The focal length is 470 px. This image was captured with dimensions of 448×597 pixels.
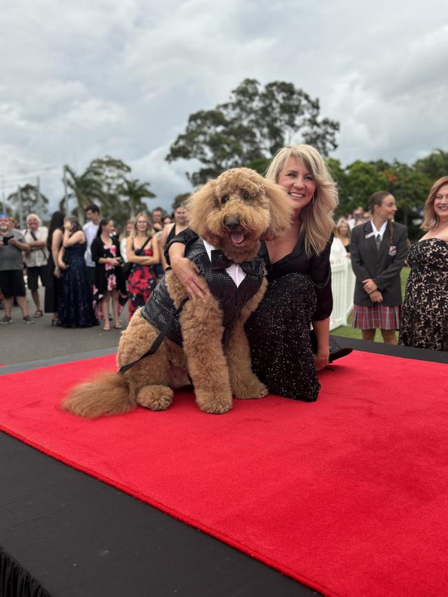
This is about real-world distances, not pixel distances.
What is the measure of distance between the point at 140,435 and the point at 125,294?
17.4 ft

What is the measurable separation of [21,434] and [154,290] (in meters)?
0.96

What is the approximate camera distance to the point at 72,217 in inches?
287

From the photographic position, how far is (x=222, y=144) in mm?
30516

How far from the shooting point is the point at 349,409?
2.39m

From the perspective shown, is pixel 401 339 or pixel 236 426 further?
pixel 401 339

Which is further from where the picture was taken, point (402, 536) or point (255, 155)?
point (255, 155)

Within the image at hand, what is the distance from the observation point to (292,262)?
276cm

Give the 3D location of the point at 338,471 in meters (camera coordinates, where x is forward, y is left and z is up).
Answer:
(1.73, -0.43, -0.64)

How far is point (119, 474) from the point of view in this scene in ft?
5.63

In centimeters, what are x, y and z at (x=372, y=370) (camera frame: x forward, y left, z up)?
(316, -101, -49)

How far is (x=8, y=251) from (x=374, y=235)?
226 inches

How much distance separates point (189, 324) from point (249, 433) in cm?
58

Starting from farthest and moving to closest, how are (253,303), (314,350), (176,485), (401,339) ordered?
(401,339), (314,350), (253,303), (176,485)

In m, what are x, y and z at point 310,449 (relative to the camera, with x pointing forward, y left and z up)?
(1.92, -0.36, -0.62)

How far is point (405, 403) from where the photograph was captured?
248 cm

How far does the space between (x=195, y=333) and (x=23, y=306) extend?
21.4ft

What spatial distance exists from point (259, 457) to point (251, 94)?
34.0 metres

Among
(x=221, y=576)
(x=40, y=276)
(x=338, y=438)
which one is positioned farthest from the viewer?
(x=40, y=276)

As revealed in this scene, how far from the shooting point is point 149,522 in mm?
1427

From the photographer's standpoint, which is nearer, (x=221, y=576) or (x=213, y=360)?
(x=221, y=576)

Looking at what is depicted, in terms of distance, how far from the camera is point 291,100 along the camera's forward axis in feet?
105

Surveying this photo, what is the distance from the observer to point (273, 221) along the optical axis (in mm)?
2184
